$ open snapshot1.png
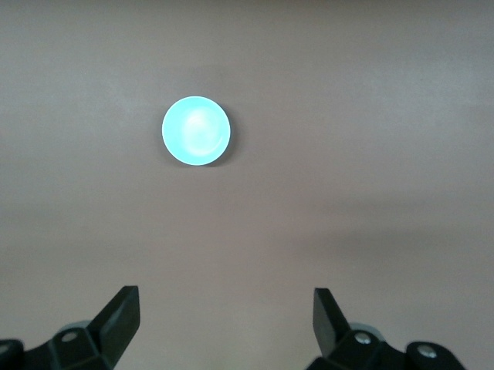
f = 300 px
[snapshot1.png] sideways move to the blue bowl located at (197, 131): Left by 8.2 centimeters.
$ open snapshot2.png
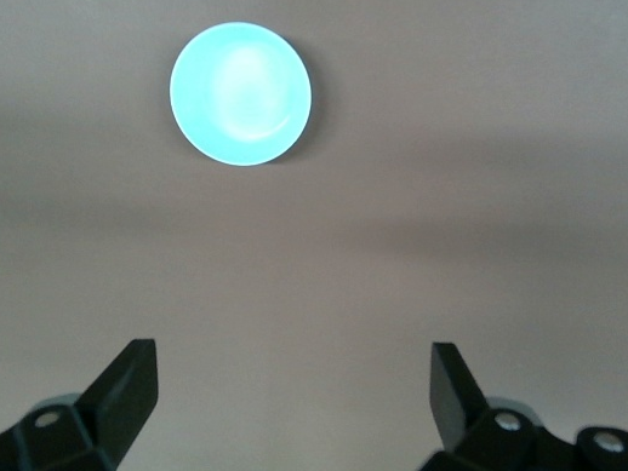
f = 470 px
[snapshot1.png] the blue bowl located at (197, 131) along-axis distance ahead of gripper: 40.8 centimeters.
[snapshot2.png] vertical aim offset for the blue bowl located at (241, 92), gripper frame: Up by 11.0 centimeters.
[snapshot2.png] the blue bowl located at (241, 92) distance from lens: 43.0 centimeters.
